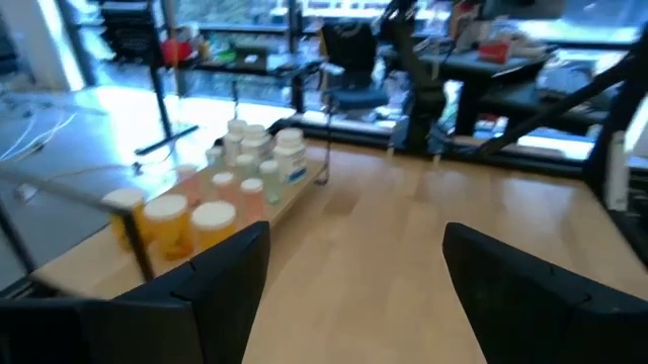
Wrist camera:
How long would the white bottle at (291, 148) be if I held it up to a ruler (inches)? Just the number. 3.6
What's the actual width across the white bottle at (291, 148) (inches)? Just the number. 2.1
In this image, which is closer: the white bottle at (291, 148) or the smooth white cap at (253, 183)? smooth white cap
